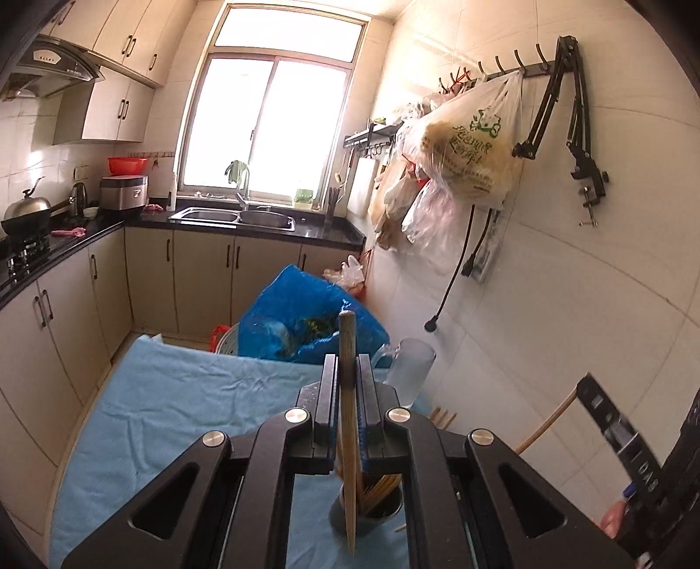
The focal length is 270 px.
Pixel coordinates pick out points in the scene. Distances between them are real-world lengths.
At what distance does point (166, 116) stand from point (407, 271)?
6.501ft

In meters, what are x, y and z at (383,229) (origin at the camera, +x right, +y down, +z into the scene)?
(0.146, -0.258, 1.067)

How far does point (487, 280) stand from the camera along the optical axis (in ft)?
1.928

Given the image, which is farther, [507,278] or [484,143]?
[507,278]

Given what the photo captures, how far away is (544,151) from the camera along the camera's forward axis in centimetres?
39.8

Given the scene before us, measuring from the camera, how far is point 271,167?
177.6 cm

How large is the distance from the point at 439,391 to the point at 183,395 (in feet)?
2.144

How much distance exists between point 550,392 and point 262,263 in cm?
140.1

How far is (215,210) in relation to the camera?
1585mm

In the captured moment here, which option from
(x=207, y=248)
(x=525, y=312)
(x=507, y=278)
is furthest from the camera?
(x=207, y=248)

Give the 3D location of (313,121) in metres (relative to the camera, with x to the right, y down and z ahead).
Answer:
(-0.251, -1.261, 1.679)

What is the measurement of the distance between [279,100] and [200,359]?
1.873m

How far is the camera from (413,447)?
0.064 meters

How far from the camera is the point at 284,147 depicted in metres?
1.731

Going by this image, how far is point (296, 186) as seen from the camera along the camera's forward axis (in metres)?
1.878

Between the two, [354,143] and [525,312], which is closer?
[525,312]

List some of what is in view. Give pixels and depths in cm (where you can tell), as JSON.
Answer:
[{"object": "clear glass mug", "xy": [409, 372]}, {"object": "tiled wall", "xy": [569, 307], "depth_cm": 36.1}, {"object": "dark round holder", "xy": [372, 516]}, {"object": "blue plastic bag", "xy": [302, 324], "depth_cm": 88.7}, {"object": "blue cloth", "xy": [166, 407], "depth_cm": 38.6}, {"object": "wooden chopstick", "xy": [348, 420], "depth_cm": 11.5}]

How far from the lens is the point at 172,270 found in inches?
51.85
